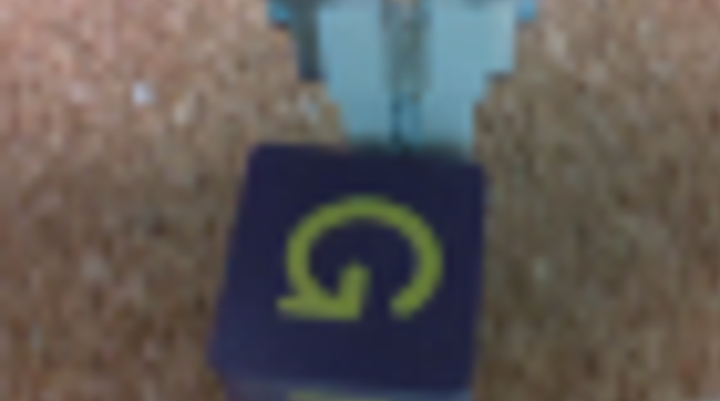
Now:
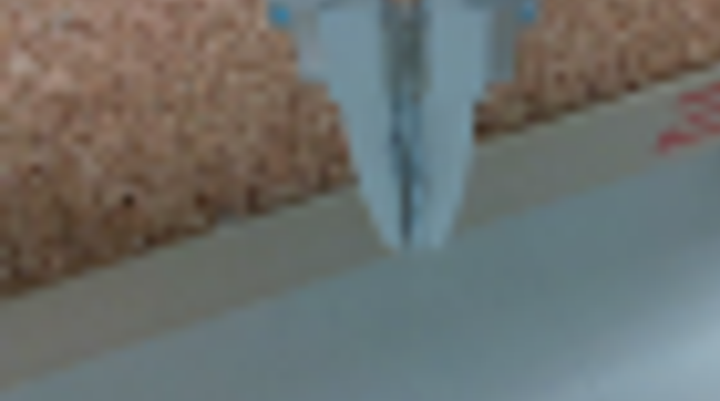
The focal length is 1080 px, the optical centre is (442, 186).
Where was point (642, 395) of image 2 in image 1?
out of view
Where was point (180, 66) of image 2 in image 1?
hidden
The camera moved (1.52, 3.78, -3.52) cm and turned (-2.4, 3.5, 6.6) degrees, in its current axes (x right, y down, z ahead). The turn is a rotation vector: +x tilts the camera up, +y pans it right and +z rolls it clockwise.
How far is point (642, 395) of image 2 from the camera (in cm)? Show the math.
Match in image 1: out of view, so can't triangulate
Estimated depth ≈ 29.6 cm
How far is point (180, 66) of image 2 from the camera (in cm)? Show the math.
Match in image 1: hidden, so can't triangulate
Estimated depth ≈ 21.3 cm
